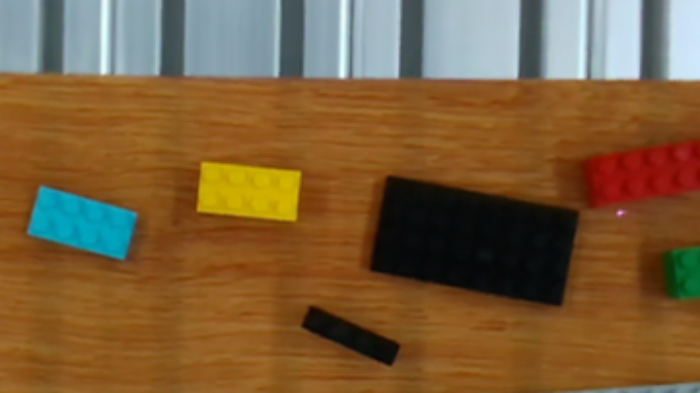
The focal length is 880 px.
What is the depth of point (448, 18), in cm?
29.3
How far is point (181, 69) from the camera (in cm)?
29.3
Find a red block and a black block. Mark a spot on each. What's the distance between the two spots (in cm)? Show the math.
Red block: at (697, 166), depth ≈ 28.0 cm
Black block: at (485, 244), depth ≈ 28.5 cm
Difference across the image ≈ 7.0 cm
Depth difference = 28.5 - 28.0 = 0.5 cm
Distance = √(difference across the image² + depth difference²) = √(7.0² + 0.5²) = 7.0 cm
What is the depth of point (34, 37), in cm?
29.3
